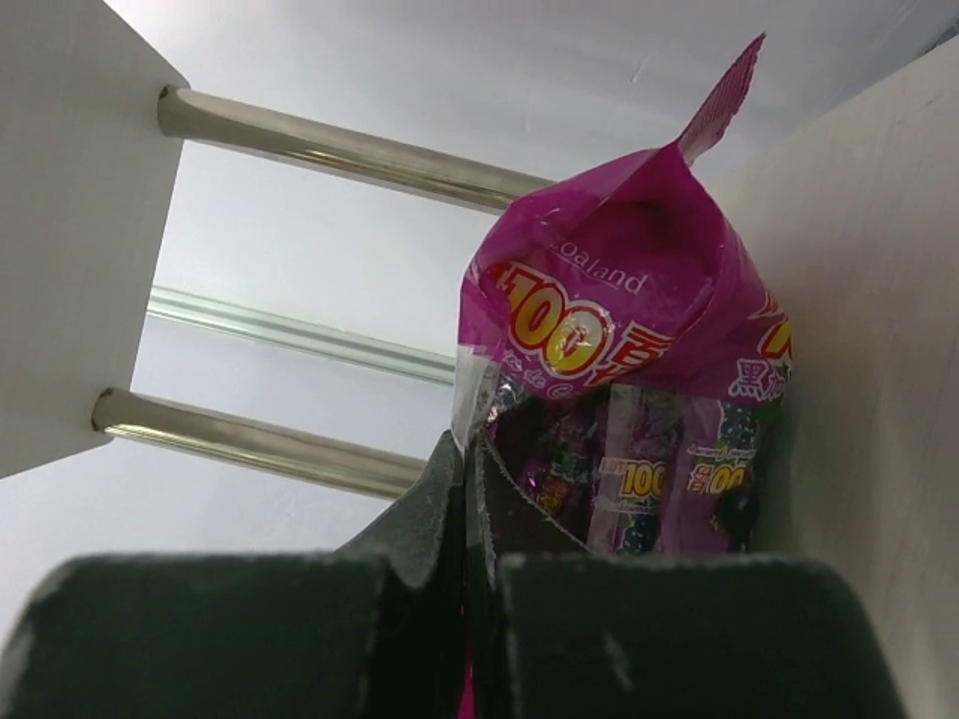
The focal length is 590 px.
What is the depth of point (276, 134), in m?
0.288
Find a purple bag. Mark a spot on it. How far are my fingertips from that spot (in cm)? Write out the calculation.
Where the fingertips would meet: pixel (469, 443), depth ~ 14.9 cm
Purple bag: pixel (615, 298), depth ~ 13.8 cm
Ahead = object depth - fingertip depth = 13.8 - 14.9 = -1.1 cm
Right of the fingertips ~ 3.4 cm
Down from the fingertips ~ -3.5 cm
Straight-line distance = sqrt(ahead**2 + right**2 + down**2) = sqrt((-1.1)**2 + 3.4**2 + (-3.5)**2) = 5.0 cm
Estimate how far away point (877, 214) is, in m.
0.154
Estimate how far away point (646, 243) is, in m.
0.142
